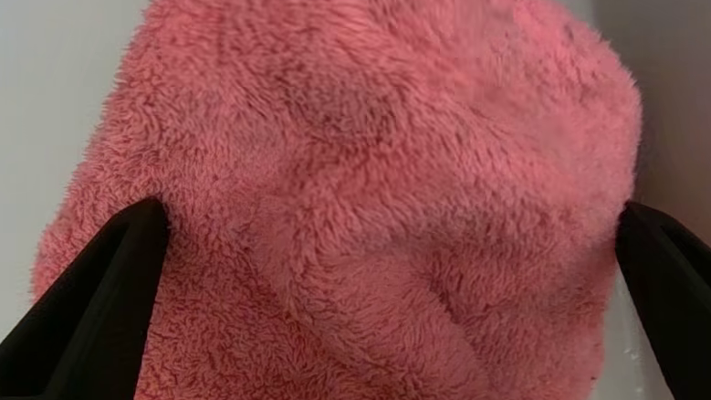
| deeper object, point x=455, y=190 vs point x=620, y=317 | point x=620, y=317 |
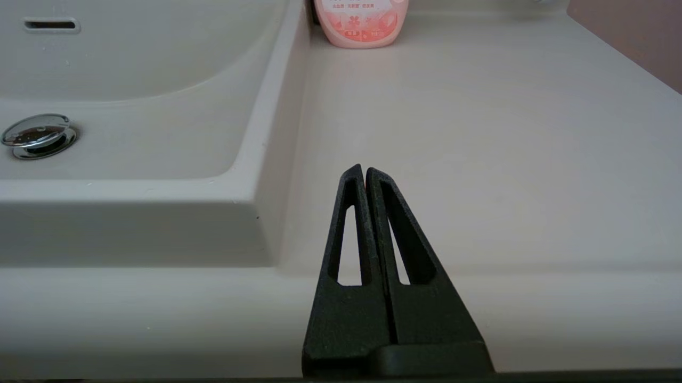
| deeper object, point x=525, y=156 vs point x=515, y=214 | point x=525, y=156 |
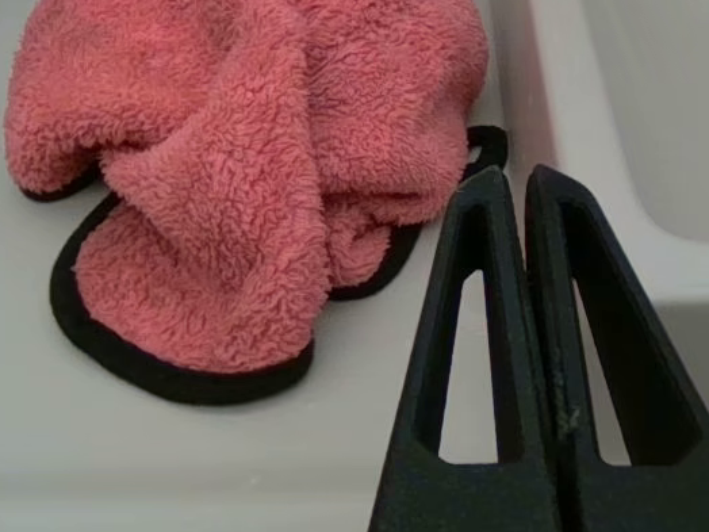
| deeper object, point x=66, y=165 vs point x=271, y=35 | point x=66, y=165 |
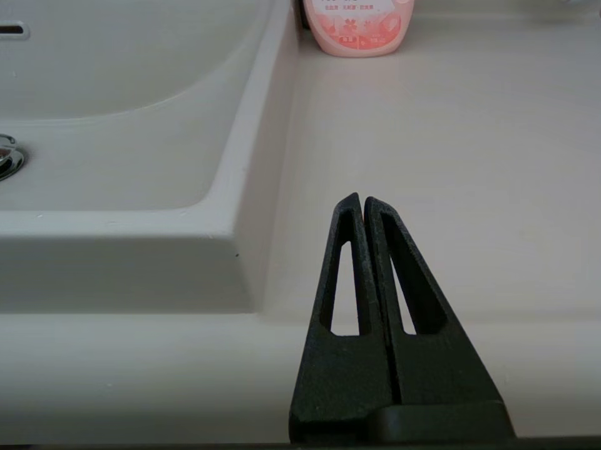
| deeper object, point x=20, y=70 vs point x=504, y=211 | point x=20, y=70 |
